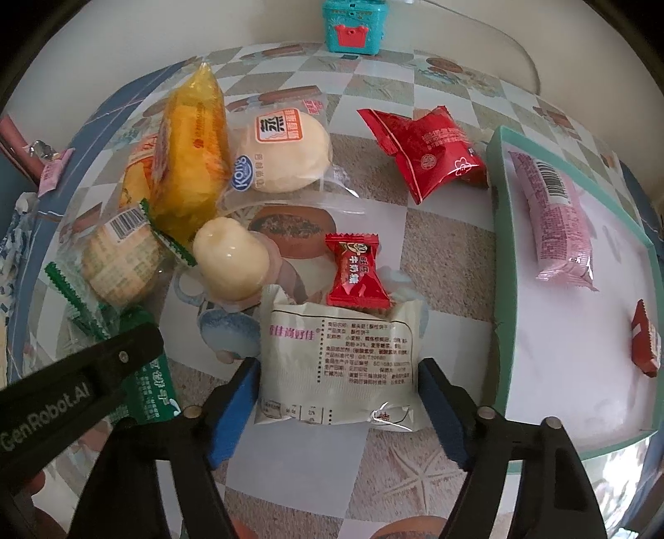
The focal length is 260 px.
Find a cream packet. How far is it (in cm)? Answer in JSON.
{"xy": [333, 365], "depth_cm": 10.2}
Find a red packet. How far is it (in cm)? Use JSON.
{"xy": [434, 154], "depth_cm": 12.1}
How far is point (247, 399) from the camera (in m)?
0.090
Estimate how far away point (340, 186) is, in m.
0.153
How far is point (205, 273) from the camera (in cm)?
10.8
